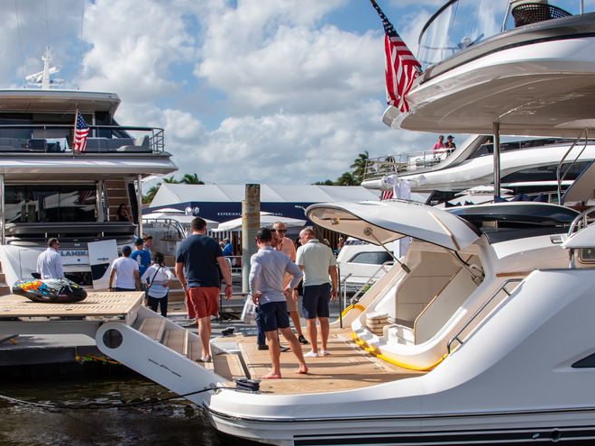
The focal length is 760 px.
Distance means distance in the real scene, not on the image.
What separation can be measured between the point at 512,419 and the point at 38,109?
14.4m

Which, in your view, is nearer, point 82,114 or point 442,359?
point 442,359

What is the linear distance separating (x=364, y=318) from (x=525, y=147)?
1166 centimetres

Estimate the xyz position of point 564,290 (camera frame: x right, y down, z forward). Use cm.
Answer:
(215, 55, 631)

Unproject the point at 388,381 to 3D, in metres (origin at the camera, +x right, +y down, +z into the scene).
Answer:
(0.84, 1.48, 7.17)

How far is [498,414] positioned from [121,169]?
11230 millimetres

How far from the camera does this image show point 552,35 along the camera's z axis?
6821 millimetres

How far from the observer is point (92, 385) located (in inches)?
409

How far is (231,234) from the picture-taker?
1110 inches

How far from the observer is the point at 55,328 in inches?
293

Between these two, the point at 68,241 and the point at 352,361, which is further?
the point at 68,241

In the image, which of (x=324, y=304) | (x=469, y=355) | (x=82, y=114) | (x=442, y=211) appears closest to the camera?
(x=469, y=355)

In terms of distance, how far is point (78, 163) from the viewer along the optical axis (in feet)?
50.7

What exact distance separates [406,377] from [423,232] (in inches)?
58.1

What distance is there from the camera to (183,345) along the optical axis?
9.09m

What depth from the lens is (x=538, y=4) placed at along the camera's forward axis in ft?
25.9

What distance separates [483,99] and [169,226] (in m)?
13.6

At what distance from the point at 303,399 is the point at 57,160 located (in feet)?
35.7

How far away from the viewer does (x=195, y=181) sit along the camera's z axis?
77.2 meters

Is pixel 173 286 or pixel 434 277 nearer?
pixel 434 277

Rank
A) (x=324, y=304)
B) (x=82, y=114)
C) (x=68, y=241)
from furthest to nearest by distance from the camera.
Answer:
1. (x=82, y=114)
2. (x=68, y=241)
3. (x=324, y=304)

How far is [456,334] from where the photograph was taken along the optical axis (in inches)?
273

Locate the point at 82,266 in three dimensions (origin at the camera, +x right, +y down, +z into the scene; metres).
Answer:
(-4.09, 0.82, 14.37)
